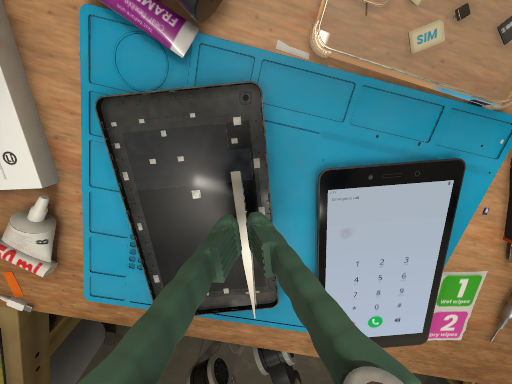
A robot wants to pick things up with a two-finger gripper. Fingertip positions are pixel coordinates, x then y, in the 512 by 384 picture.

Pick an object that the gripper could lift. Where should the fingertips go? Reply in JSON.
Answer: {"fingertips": [[117, 212], [144, 210]]}

